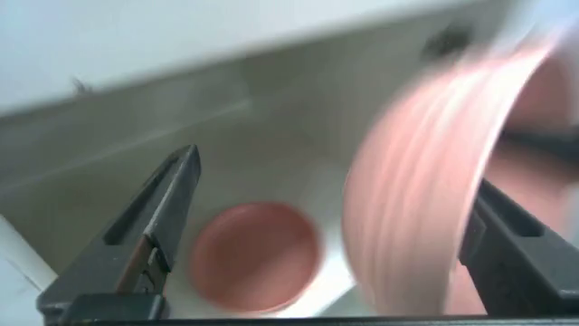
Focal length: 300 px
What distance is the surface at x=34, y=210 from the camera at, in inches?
17.1 in.

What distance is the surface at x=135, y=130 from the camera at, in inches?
23.8 in.

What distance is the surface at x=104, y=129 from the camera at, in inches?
22.4 in.

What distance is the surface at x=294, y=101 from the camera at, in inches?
23.4 in.

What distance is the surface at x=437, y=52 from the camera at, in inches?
13.6 in.

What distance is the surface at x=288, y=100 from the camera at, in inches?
24.0 in.

